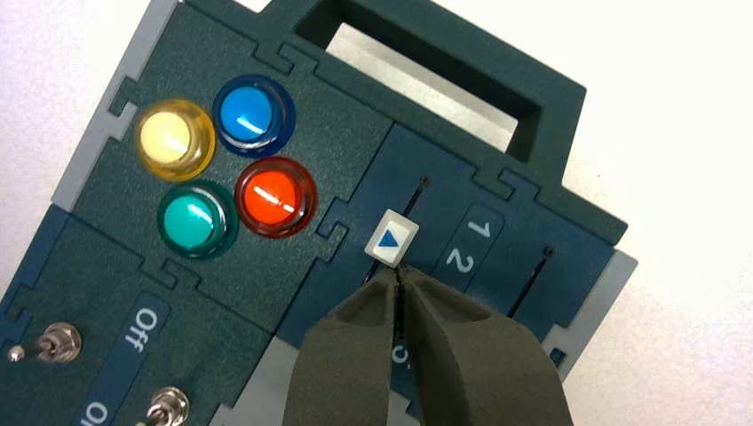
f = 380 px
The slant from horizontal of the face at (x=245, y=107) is 1 degree.
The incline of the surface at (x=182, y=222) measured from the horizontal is 0 degrees.
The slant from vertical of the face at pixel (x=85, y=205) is 89 degrees.
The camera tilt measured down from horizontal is 86 degrees.
